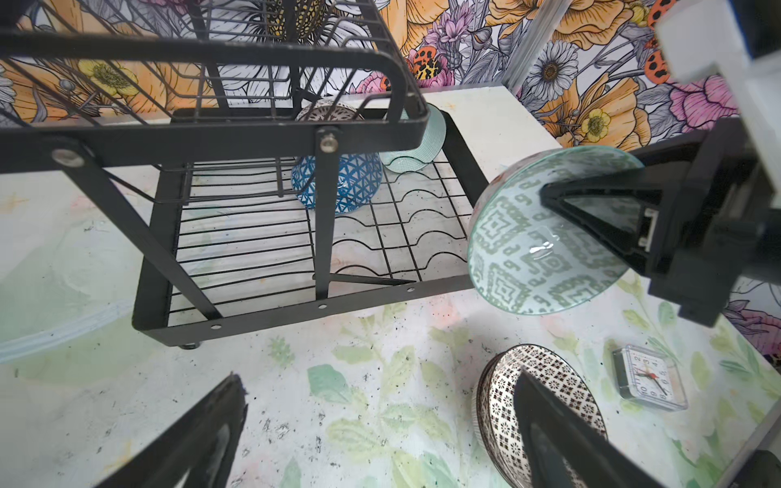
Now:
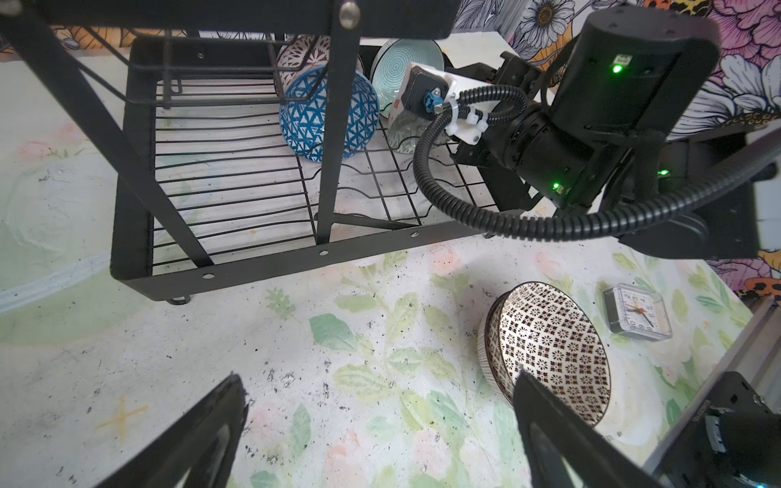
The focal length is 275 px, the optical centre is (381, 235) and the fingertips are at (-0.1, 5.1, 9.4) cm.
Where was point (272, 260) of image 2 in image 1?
[274, 313]
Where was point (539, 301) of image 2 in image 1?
[535, 364]
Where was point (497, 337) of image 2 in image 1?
[487, 402]
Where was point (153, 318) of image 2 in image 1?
[165, 361]
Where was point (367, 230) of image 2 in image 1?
[364, 286]
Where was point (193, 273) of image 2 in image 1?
[202, 324]
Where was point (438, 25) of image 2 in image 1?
[407, 142]
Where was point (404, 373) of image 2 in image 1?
[397, 430]
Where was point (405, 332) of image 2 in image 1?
[401, 386]
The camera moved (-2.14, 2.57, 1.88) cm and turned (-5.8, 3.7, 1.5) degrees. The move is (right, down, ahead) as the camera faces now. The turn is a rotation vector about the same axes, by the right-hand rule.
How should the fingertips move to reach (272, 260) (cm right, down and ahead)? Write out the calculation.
In image 1: (274, 313)
Lens distortion: small, but non-square pixels can throw off triangulation
Depth by eye ≈ 24.5 cm
Right of the camera = (x - centre x) * depth / focal length = (272 - 381) * 24.5 / 275 = -9.7 cm
Down from the camera = (y - centre y) * depth / focal length = (260 - 235) * 24.5 / 275 = 2.2 cm
From the fingertips = (right, down, depth) - fingertips = (-9.7, 2.2, 24.5) - (-0.1, 5.1, 9.4) = (-9.6, -2.9, 15.1) cm
Between the fingers? no
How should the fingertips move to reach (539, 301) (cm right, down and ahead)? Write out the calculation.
In image 1: (535, 364)
Lens distortion: small
Without the rotation = (535, 364) rotated by (5.8, -3.7, -1.5) degrees = (510, 324)
Shift in x = 510 - 539 = -29 px
Pixels from centre = 510 - 381 = 129 px
Depth = (focal length * move right - pixels from centre * move ahead) / shift = (275 * (-2.14) - 129 * 1.88) / (-29) = (-588.5 - 242.52) / (-29) = -831.02 / (-29) = 28.7 cm
Right of the camera ≈ 16.6 cm
Down from the camera ≈ 6.6 cm
From the fingertips = (right, down, depth) - fingertips = (16.6, 6.6, 28.7) - (-0.1, 5.1, 9.4) = (16.7, 1.5, 19.3) cm
Between the fingers? no
